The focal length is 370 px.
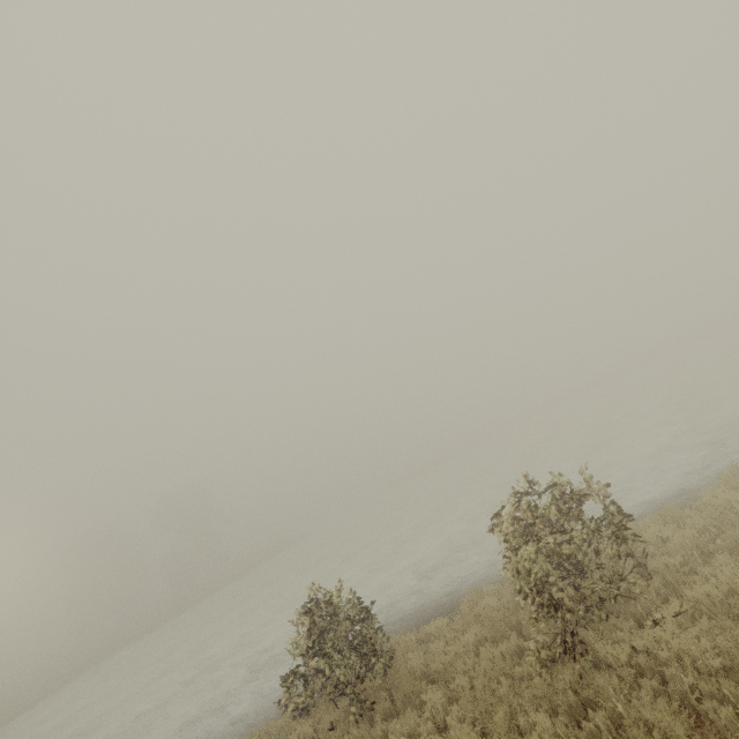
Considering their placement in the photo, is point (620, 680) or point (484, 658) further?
point (484, 658)

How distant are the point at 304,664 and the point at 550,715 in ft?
16.1

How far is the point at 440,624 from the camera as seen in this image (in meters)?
8.95

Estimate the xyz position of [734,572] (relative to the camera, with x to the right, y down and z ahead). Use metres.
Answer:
(5.97, 3.31, 6.03)

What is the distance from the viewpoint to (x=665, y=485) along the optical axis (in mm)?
11938

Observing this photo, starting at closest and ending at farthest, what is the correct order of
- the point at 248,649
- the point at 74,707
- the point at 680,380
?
the point at 248,649 → the point at 74,707 → the point at 680,380

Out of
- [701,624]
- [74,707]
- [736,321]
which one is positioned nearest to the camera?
[701,624]

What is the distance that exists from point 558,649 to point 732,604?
2.91 m

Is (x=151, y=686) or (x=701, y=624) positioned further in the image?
(x=151, y=686)

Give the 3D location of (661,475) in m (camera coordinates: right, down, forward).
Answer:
(10.28, 3.72, 13.02)

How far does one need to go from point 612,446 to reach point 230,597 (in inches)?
1310

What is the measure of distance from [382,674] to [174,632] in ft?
101

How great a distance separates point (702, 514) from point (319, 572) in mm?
23750

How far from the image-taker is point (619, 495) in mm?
13016

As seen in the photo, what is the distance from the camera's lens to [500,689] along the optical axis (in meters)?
5.84

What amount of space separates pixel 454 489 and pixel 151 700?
81.2 feet

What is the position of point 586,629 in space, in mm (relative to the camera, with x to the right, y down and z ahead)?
(3804, 4575, 6492)

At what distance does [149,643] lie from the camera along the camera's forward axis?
99.8ft

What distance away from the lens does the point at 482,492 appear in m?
26.3

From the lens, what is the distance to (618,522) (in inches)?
267

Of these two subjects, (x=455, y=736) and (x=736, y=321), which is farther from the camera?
(x=736, y=321)
